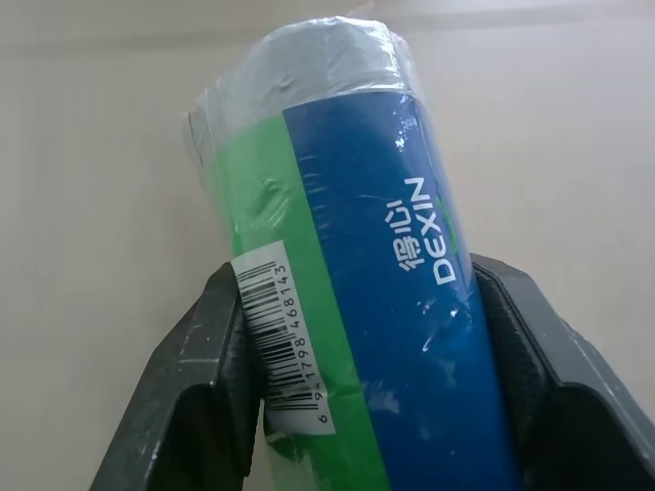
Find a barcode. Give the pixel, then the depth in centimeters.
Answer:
(281,342), 6.9 centimeters

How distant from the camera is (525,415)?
0.207 ft

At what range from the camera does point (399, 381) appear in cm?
6.4

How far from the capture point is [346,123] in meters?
0.07

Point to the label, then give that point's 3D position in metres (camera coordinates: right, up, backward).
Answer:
[410, 338], at (0.013, -0.014, -0.064)

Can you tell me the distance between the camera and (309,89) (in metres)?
0.07

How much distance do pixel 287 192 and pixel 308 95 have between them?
18 mm

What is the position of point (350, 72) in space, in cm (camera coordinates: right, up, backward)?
(0.4, 3.2, -7.3)

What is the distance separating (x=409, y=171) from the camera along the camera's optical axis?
0.07 m

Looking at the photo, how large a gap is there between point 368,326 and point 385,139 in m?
0.03

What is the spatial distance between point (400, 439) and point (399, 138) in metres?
0.05

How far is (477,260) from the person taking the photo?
0.270 ft

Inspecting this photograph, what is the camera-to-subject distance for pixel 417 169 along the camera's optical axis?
0.232ft

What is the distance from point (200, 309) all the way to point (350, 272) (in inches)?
1.11

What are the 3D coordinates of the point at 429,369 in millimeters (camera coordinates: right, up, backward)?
(16, -19, -63)

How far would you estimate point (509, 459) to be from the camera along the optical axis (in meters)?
0.06
